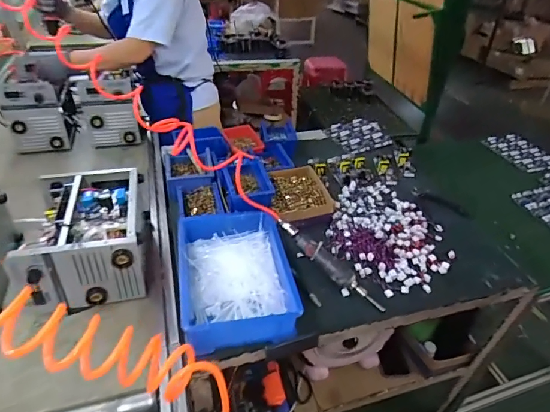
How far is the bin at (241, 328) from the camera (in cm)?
77.1
